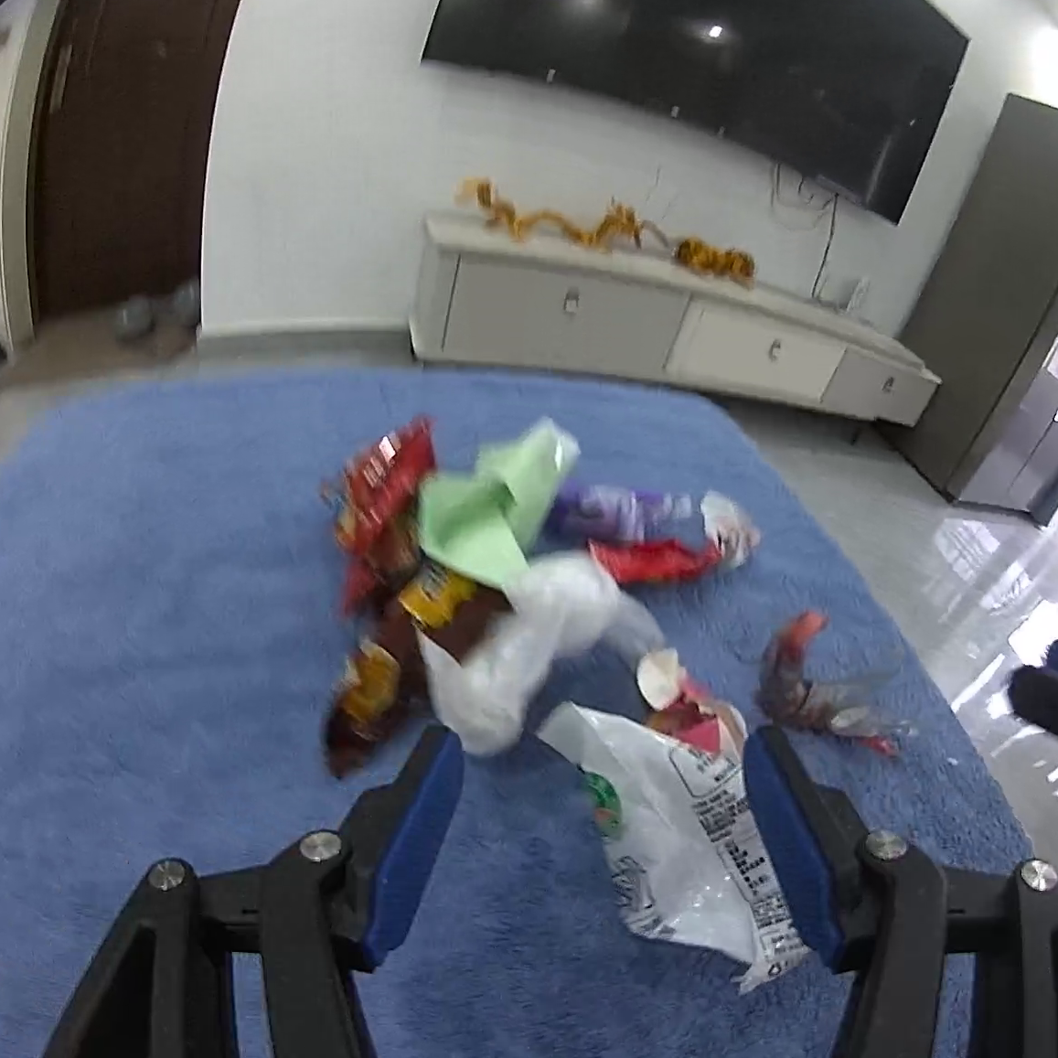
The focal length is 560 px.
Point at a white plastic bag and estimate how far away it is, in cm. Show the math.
Pixel: (568, 604)
Edge pixels: (434, 710), (617, 587)
Span in pixels = sqrt((617 - 434)**2 + (710 - 587)**2) = 220 px
True span ~ 7.5 cm
Distance = focal length * true span / span in pixels = 560 * 7.5 / 220 = 19.1 cm
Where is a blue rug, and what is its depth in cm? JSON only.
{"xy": [132, 650], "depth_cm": 17.3}
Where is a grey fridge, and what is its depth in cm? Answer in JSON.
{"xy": [1035, 312], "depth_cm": 133.6}
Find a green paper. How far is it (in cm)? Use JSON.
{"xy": [482, 522], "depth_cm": 21.0}
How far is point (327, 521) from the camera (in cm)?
25.6
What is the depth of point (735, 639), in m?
0.28
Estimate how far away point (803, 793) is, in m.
0.09
